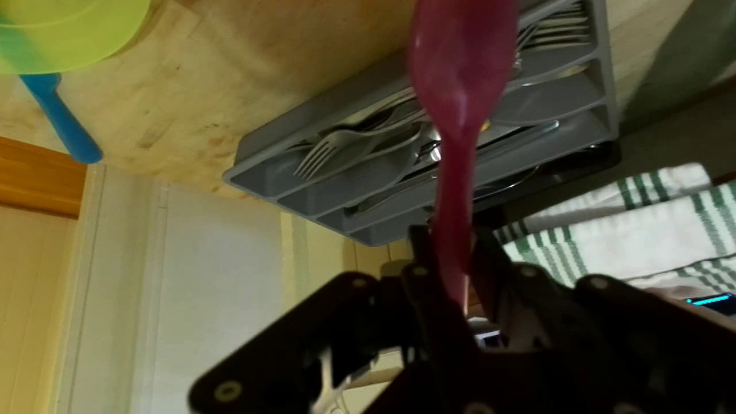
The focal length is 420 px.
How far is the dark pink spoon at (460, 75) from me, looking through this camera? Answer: 14 cm
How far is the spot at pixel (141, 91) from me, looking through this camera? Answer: 32 cm
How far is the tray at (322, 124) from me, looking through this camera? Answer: 32 cm
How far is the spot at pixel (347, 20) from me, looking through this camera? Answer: 29 cm
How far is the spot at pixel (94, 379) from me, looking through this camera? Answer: 140 cm
